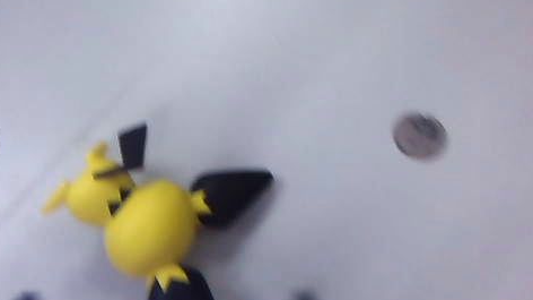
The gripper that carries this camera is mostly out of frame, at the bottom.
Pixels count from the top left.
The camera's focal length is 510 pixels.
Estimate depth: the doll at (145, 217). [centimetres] 16.6 centimetres
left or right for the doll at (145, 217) Left
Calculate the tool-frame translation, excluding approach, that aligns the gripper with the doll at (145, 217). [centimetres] 1.5 centimetres left; 3.8 centimetres down
